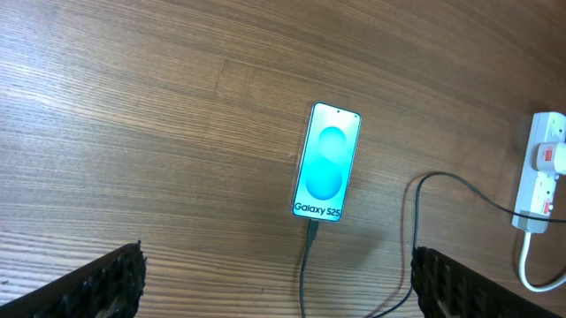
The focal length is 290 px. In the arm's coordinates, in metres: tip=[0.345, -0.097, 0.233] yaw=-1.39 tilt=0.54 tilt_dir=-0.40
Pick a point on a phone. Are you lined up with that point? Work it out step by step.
Phone: pixel (332, 132)
Going straight down, the gripper lands at: (215, 186)
Gap right in the picture ≈ 0.146 m
Gap up in the picture ≈ 0.067 m
Picture right, in the arm's axes = (cos(yaw), sin(yaw)) = (cos(-1.39), sin(-1.39)) = (0.180, -0.984)
Picture up, in the arm's axes = (-sin(yaw), cos(yaw)) = (0.984, 0.180)
Move = gap right × picture right + gap up × picture up = 0.146 × (0.180, -0.984) + 0.067 × (0.984, 0.180) = (0.092, -0.132) m
New position = tip + move = (0.345, -0.097) + (0.092, -0.132) = (0.437, -0.229) m
Distance to move = √(0.092² + (-0.132)²) = 0.161 m
Lined up (within 0.02 m)? 0.161 ≥ 0.02, so no
